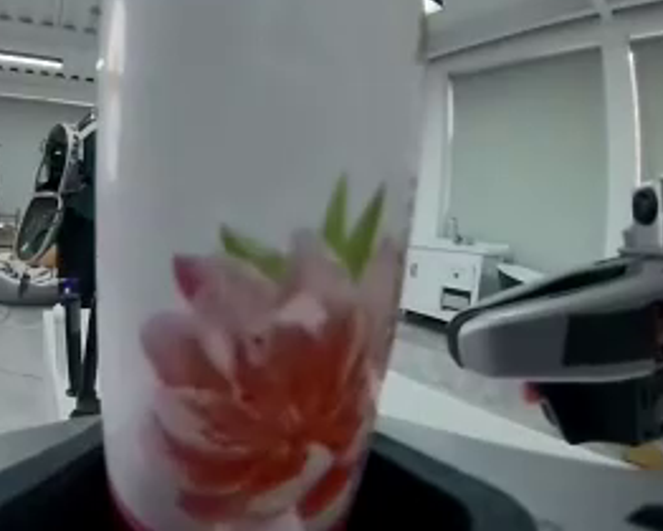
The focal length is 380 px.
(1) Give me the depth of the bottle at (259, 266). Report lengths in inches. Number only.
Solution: 2.0
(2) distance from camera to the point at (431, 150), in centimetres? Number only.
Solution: 418.2
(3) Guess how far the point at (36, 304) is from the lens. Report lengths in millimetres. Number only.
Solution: 2674
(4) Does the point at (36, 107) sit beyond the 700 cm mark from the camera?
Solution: no
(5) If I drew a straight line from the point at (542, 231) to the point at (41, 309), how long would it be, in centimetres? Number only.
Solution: 451.1
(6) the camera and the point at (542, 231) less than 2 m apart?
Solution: no
